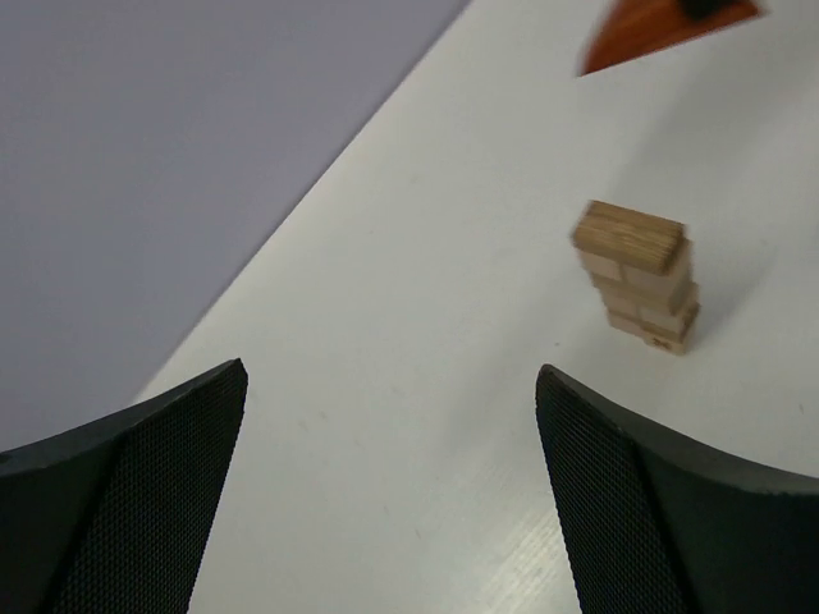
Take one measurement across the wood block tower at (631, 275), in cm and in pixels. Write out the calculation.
Real size ≈ 8.5 cm
Endpoints: (582, 262), (697, 293)
Size in pixels = √((697 − 582)² + (293 − 262)²) = 119 px
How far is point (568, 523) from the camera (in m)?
0.12
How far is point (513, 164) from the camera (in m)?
0.56
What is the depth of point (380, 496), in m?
0.46
